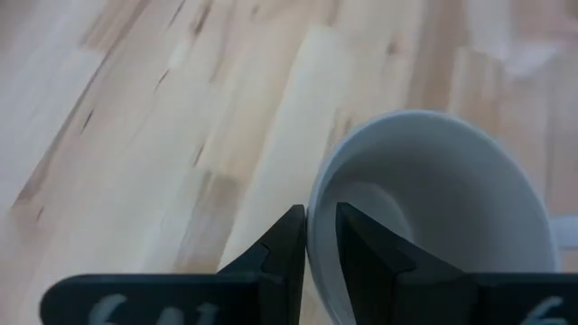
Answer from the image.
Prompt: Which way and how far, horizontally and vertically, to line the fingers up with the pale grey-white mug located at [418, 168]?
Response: 5.2 centimetres right, 0.5 centimetres up

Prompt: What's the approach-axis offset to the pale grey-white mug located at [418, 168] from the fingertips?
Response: 3.8 centimetres

